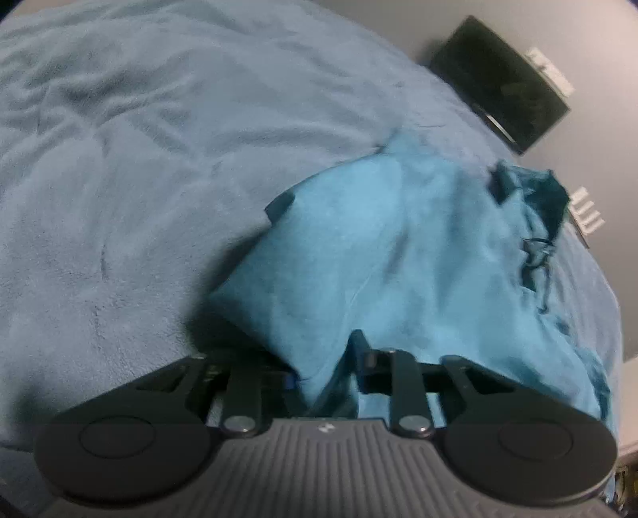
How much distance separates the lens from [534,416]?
0.168ft

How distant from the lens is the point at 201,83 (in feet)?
0.78

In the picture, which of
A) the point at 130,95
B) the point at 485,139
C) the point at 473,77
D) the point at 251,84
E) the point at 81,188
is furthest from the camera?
the point at 473,77

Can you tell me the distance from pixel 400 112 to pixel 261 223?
0.39 metres

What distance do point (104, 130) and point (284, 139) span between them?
0.550 ft

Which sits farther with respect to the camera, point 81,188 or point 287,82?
point 287,82

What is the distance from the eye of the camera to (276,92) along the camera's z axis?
0.29 meters

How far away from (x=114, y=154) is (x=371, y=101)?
38.7cm

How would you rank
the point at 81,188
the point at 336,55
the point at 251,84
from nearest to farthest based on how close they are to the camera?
the point at 81,188 → the point at 251,84 → the point at 336,55

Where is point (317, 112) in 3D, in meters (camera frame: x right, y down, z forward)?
(-0.003, -0.177, 0.314)

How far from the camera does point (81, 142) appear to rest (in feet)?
0.52

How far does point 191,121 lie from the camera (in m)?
0.22

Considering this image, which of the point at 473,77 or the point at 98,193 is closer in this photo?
the point at 98,193

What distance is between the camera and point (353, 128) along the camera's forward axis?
33.5 centimetres

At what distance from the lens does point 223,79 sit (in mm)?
258

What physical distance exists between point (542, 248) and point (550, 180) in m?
0.24

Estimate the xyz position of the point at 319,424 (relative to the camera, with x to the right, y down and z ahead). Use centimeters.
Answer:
(0.0, 3.7, 6.3)

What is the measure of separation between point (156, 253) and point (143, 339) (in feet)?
0.18

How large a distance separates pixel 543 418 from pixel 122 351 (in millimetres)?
175

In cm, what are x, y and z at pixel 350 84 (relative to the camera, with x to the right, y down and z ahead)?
(5.0, -29.7, 42.2)

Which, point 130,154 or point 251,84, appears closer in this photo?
point 130,154

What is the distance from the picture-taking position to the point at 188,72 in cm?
22.6

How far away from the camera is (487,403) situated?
6.2cm
